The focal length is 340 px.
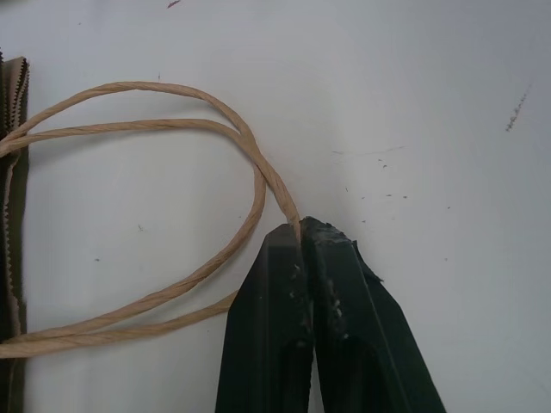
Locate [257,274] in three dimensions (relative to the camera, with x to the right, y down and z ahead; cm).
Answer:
(-0.4, 1.4, 7.3)

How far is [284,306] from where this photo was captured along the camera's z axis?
0.06 metres

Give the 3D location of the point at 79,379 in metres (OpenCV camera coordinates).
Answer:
(-0.056, 0.049, 0.096)

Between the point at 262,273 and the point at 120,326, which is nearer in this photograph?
the point at 262,273

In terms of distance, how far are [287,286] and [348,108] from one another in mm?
78

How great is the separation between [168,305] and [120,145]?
65mm

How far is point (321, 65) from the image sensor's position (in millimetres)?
129

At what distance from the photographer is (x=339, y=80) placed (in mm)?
126

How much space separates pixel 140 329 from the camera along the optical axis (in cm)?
9.7

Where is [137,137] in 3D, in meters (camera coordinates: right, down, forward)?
(-0.052, -0.027, 0.128)

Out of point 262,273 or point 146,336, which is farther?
point 146,336

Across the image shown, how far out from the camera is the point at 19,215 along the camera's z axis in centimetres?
12.2

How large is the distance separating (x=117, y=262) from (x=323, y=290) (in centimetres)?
7.4

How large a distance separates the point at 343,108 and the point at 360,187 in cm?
3.1

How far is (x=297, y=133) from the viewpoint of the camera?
0.12m

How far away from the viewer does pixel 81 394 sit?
0.309 ft

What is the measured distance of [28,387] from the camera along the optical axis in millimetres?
97

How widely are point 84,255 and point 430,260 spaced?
10.9 centimetres

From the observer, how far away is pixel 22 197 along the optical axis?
0.412 ft

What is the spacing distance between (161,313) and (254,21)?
0.12 meters

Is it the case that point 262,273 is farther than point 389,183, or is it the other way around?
point 389,183
